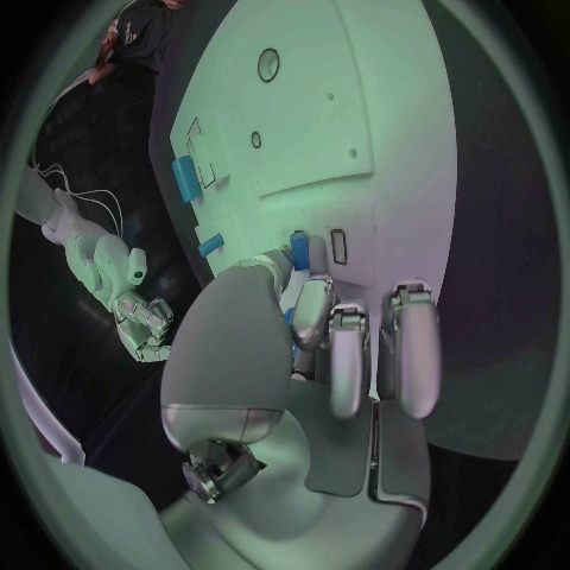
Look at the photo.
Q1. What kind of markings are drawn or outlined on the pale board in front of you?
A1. The board has dark outlines of simple shapes, including circles and rectangles.

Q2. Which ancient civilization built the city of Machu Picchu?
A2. Machu Picchu was built by the Inca civilization.

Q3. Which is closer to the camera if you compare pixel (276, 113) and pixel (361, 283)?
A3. pixel (276, 113)

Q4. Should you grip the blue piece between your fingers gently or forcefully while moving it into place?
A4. Gently

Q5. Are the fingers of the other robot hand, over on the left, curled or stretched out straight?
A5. Mostly curled

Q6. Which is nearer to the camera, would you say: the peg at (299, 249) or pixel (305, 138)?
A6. pixel (305, 138)

